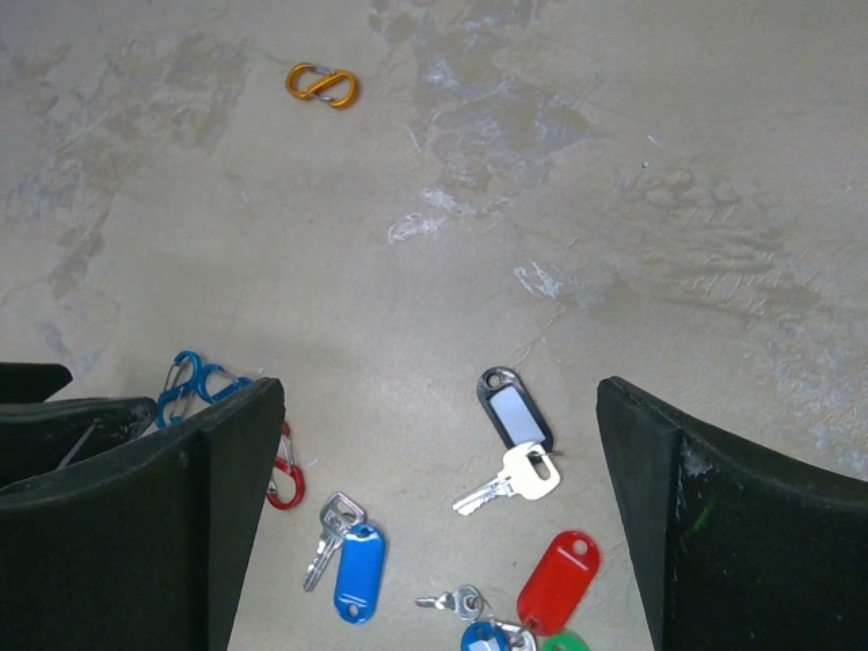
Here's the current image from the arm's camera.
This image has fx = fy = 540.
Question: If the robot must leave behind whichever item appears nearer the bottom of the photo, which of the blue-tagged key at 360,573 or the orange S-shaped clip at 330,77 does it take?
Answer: the orange S-shaped clip

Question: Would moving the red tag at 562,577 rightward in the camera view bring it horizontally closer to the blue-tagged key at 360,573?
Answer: no

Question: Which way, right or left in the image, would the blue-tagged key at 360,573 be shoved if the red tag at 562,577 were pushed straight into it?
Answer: left

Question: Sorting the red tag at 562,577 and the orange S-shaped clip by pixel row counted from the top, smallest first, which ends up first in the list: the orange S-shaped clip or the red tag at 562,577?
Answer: the orange S-shaped clip

